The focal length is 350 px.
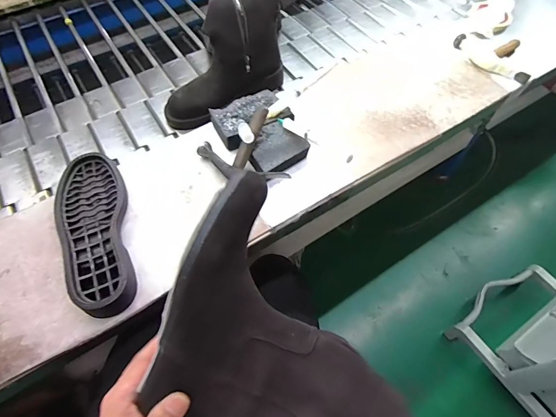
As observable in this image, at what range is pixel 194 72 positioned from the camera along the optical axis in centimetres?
83.8

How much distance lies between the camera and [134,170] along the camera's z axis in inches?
25.32

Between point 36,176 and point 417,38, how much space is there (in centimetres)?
89.2

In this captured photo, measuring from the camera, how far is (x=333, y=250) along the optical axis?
1304 mm

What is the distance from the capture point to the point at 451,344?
114.8 cm

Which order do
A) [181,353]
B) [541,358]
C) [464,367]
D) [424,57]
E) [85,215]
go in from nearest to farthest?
[181,353]
[85,215]
[424,57]
[541,358]
[464,367]

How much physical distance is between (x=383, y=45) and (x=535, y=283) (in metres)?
0.928

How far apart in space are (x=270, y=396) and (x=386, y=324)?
95.7 cm

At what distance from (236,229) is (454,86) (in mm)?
609

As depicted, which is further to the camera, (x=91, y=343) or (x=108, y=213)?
(x=108, y=213)

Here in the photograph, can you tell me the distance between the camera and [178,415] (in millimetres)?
312

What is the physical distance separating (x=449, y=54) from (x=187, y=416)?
0.845 m

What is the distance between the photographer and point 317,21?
0.940 m

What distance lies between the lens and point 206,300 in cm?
32.1

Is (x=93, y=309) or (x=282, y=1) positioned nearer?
(x=93, y=309)

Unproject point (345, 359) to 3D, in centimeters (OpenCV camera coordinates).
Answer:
(6.8, 15.2, 35.1)

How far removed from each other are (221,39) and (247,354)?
553mm

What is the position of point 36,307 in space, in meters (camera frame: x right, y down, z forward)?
(-0.333, 0.136, 0.473)

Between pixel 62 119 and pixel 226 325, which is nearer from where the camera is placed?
pixel 226 325

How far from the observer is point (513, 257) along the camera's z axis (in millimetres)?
1820

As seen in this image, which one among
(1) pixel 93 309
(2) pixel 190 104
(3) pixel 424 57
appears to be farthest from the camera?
(3) pixel 424 57

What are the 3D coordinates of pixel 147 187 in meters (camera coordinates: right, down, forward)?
(-0.224, -0.036, 0.596)

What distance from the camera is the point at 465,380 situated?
43.96 inches
